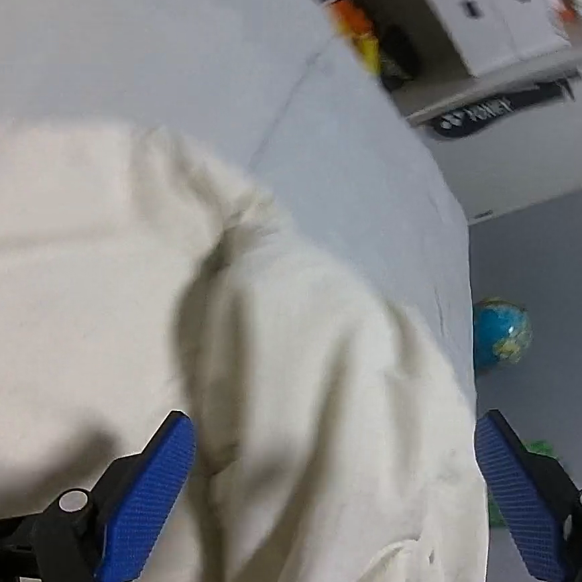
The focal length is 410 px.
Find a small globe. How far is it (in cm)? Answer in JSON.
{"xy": [503, 332], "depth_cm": 149.1}
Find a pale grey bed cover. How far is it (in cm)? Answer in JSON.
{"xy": [57, 39], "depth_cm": 21.0}
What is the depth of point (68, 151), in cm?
16.9
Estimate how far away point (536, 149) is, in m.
1.860
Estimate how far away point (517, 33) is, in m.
1.073
